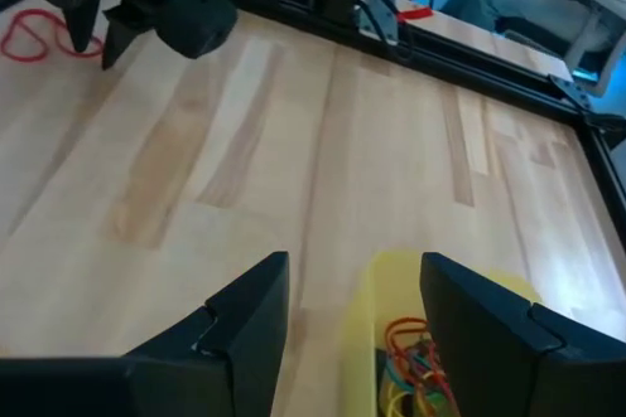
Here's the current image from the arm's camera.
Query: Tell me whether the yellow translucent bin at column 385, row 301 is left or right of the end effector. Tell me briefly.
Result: Looks like right.
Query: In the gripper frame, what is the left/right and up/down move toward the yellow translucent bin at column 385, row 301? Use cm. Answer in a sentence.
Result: Move 3.0 centimetres to the right and 11.0 centimetres down.
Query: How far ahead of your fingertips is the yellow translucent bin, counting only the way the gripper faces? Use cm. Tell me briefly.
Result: About 15.0 centimetres.
